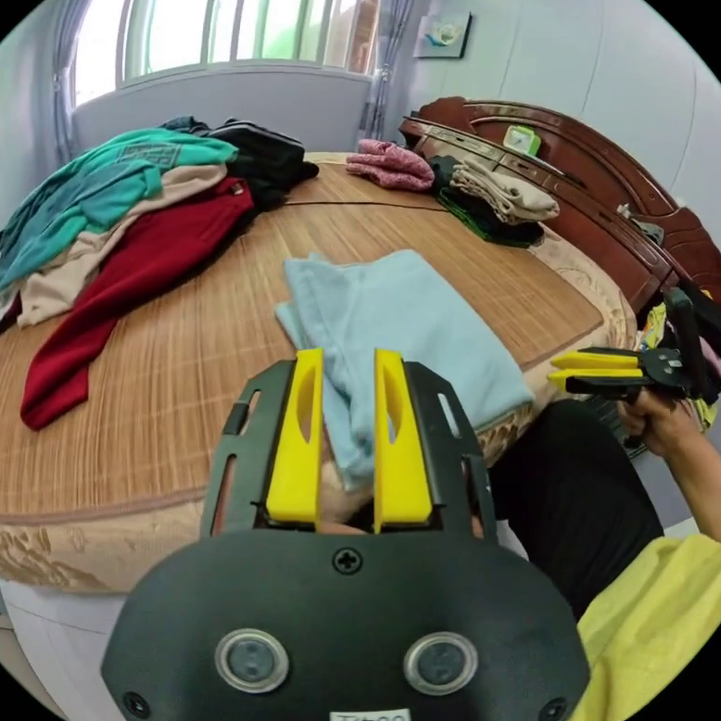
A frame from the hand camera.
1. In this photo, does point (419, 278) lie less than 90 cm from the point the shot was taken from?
yes
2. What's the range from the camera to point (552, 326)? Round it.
roughly 56 cm
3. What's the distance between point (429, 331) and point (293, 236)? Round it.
roughly 43 cm
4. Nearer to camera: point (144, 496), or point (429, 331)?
point (144, 496)
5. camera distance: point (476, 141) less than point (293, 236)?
no
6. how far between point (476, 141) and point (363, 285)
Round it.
roughly 152 cm
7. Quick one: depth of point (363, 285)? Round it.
roughly 44 cm
